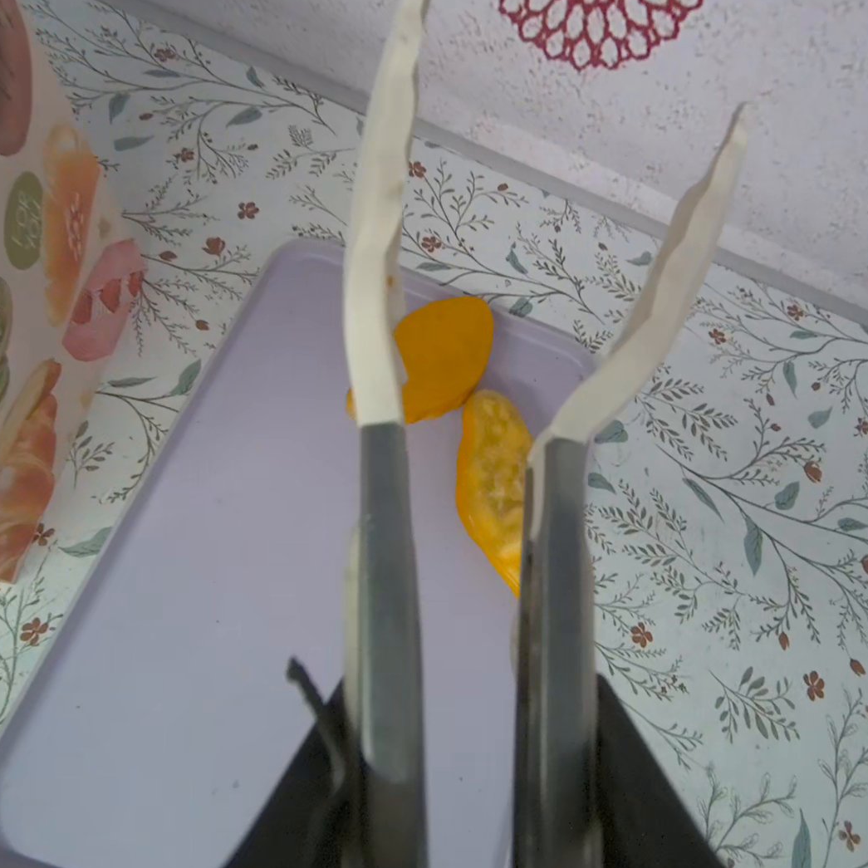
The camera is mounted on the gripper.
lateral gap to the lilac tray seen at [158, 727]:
17 centimetres left
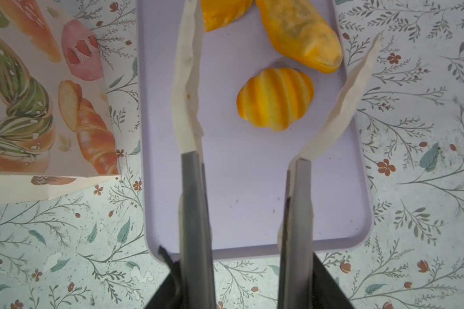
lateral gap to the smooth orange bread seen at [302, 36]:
6 centimetres right
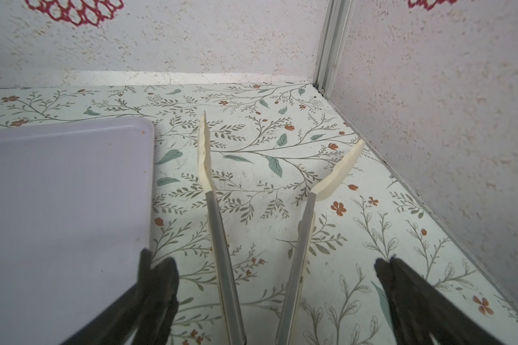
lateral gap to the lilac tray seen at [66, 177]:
22 centimetres left
